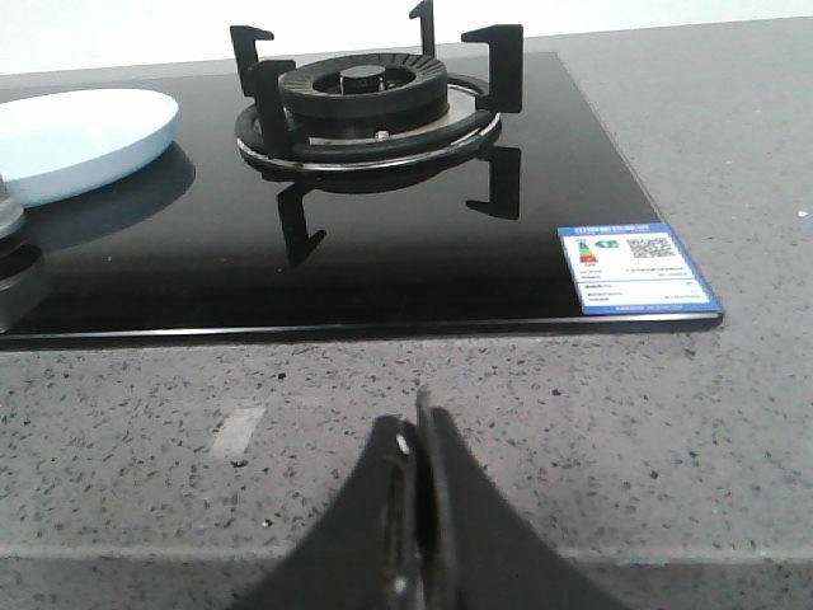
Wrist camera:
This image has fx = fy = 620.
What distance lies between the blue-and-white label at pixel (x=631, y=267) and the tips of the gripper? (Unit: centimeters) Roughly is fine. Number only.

16

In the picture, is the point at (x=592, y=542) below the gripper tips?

yes

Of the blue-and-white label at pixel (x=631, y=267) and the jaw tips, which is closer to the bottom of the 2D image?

the jaw tips

